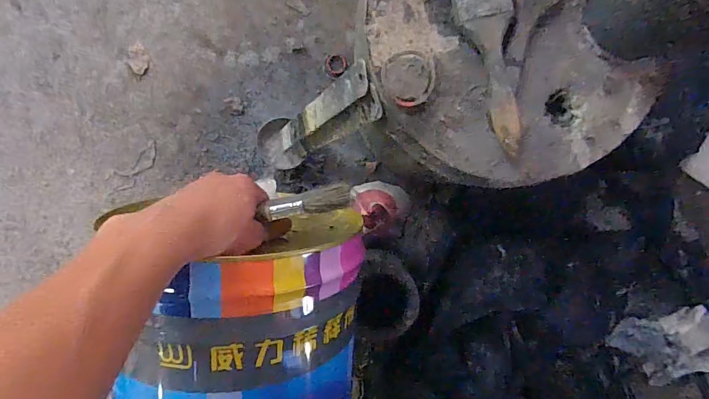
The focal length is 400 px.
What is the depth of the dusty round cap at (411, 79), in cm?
32.9
